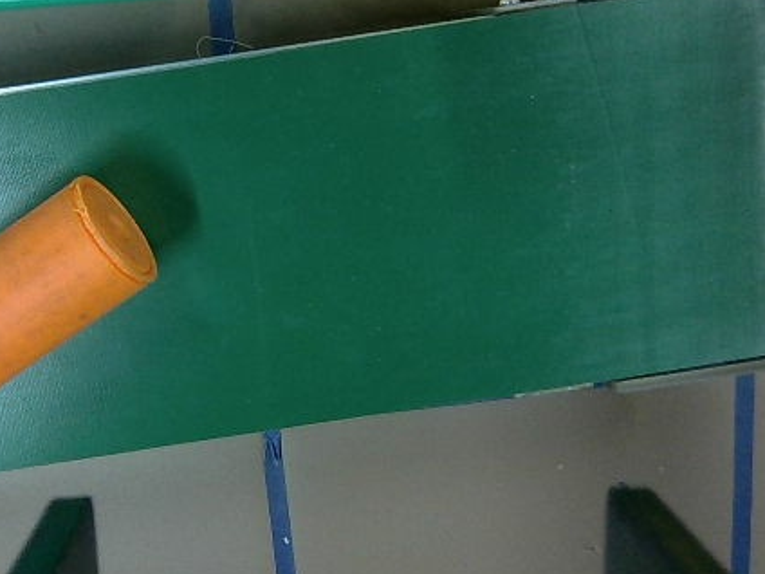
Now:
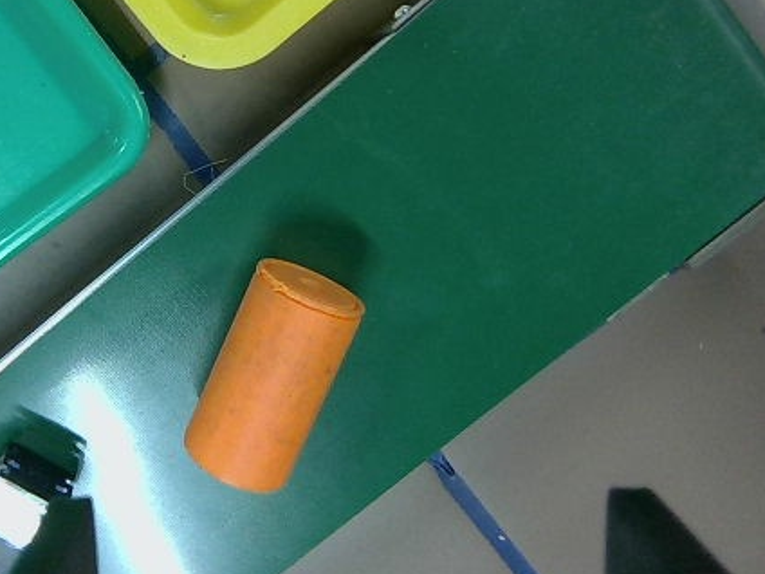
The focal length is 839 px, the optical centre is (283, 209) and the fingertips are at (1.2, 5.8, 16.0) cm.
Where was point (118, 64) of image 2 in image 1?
out of view
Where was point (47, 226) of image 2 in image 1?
[33, 2]
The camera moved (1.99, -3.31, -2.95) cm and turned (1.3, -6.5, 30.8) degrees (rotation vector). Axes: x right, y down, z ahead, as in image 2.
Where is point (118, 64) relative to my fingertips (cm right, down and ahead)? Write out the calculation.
In image 1: out of view, so can't triangulate
Depth by eye ≈ 37.1 cm
Right of the camera = (x − centre x) × depth ÷ focal length = (118 − 283) × 37.1 ÷ 839 = -7.3 cm
Down from the camera = (y − centre y) × depth ÷ focal length = (64 − 209) × 37.1 ÷ 839 = -6.4 cm
Offset = (right, down, depth) − fingertips = (-7.3, -6.4, 37.1) − (1.2, 5.8, 16.0) = (-8.5, -12.2, 21.1) cm
Between the fingers? no
